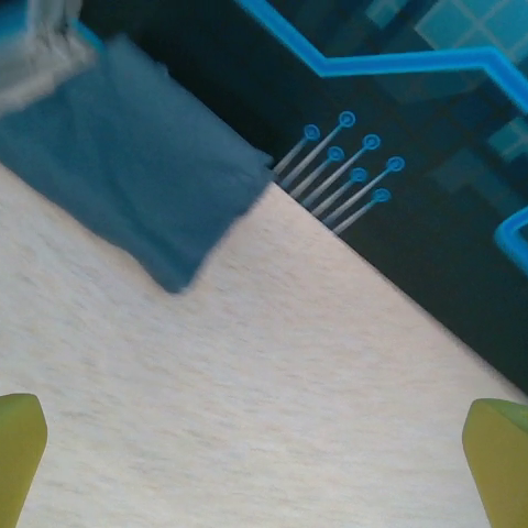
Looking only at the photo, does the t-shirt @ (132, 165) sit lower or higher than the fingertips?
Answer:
Higher.
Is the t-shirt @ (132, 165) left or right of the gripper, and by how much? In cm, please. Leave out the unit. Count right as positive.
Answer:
-11.6
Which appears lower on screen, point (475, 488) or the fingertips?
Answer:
Point (475, 488).
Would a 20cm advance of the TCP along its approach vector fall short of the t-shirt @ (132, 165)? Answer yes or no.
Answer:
Yes.
